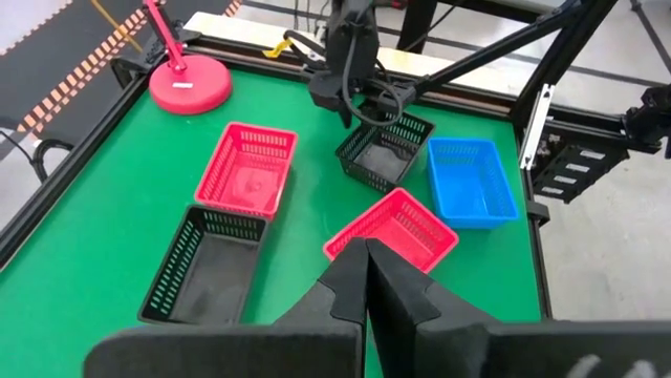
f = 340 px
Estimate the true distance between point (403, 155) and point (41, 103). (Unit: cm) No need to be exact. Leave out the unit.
192
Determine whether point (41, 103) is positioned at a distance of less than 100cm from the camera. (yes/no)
no
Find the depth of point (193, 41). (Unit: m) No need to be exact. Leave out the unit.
0.70
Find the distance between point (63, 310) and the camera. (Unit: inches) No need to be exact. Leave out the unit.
16
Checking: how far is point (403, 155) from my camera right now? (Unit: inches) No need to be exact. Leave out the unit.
24
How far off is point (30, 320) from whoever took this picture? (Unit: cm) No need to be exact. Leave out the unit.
41
